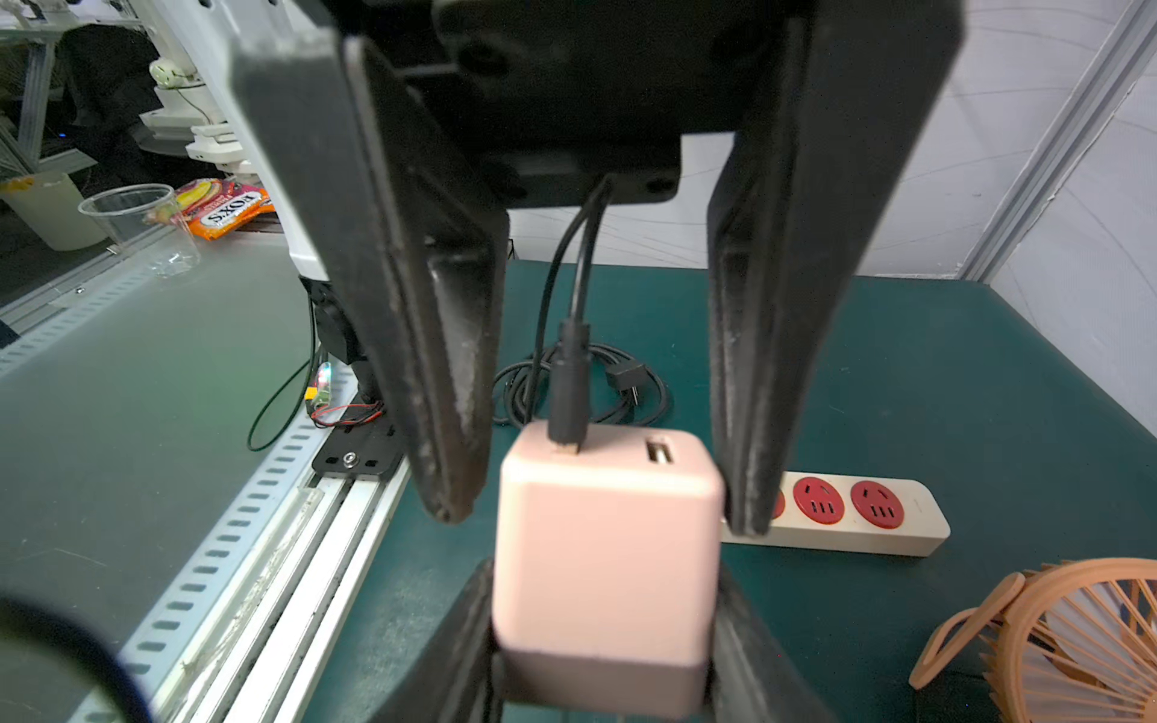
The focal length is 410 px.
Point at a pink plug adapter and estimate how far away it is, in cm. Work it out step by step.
Pixel: (608, 516)
Edges: (495, 561), (717, 577)
Size in the image = √((717 − 495)² + (577 − 561)²) = 223 px
Real size ≈ 4.0 cm
Depth = focal length × real size / size in the image = 410 × 4.0 / 223 = 7.4 cm
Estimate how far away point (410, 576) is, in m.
0.303
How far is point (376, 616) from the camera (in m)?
0.283
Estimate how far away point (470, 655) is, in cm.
6.8
